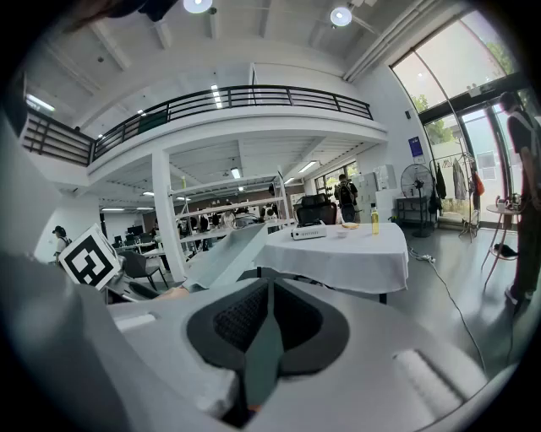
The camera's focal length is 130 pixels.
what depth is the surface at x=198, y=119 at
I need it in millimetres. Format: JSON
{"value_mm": 1656}
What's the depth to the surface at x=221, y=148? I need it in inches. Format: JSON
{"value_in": 104.7}
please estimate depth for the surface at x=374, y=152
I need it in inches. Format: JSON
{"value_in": 118.3}
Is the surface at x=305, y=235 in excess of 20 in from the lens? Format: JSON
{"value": true}
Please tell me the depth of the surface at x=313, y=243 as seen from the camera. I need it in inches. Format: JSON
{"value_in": 32.0}
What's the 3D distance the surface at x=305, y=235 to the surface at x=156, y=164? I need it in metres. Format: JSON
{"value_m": 2.516}
